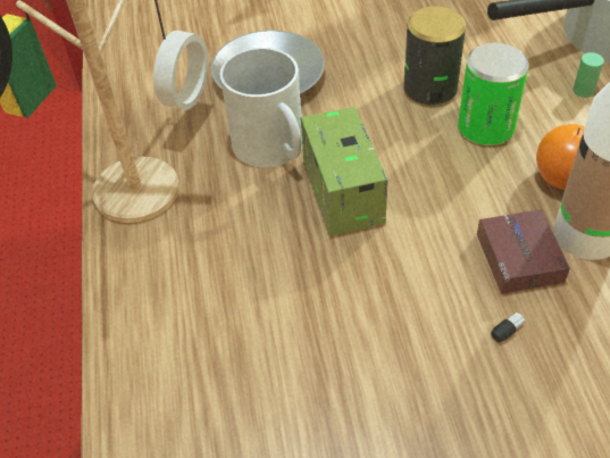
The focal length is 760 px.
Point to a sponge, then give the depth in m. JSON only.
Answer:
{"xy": [25, 69], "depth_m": 0.840}

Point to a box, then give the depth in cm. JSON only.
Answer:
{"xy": [344, 171], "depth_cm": 83.7}

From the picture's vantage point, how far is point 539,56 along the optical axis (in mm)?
1071

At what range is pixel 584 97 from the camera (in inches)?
39.69

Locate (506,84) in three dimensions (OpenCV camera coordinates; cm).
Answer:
(23.6, -16.9, 87.8)

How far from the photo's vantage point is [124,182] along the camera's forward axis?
927 mm

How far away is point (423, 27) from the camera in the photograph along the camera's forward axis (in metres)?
0.942

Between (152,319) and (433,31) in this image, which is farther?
(433,31)

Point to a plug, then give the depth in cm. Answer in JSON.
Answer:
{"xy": [507, 327], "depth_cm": 76.6}

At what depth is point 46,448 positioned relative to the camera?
5.237 ft

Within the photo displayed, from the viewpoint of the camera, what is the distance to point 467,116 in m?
0.938

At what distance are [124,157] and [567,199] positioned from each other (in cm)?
49.7

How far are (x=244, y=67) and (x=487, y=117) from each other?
30.4 cm

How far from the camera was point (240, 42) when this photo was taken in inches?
42.79

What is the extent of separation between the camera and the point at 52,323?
1796 millimetres

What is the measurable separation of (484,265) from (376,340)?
0.513 feet

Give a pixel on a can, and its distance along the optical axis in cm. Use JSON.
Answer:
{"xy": [433, 55], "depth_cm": 94.5}

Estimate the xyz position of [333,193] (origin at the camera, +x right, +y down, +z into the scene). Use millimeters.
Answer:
(31, -38, 821)

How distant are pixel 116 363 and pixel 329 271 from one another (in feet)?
0.799
